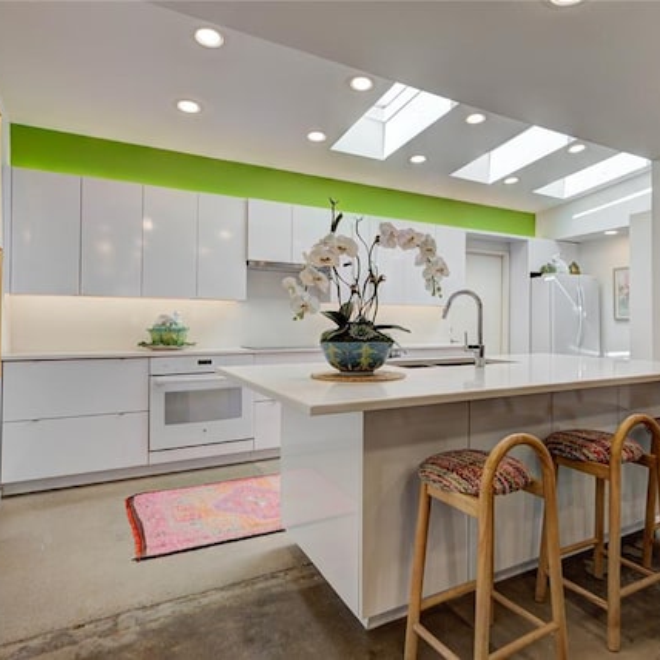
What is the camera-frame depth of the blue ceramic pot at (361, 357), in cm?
198.3
